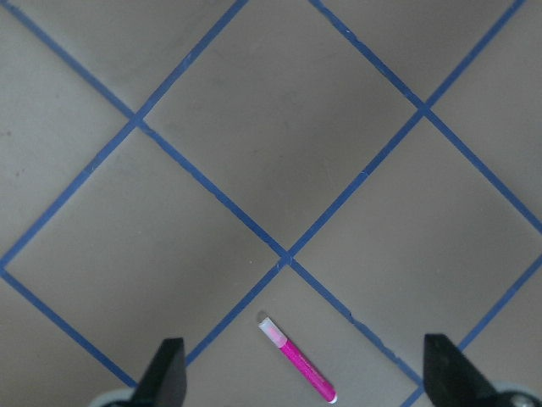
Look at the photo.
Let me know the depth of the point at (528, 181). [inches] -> Looks like 18.9 in.
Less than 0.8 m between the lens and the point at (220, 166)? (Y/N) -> Y
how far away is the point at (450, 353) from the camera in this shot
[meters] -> It's 0.127 m away.
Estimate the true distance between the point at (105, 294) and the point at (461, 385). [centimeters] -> My estimate is 43.7 cm.
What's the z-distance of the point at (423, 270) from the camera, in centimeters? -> 48.2 cm, roughly.
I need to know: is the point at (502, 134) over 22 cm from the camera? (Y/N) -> Y
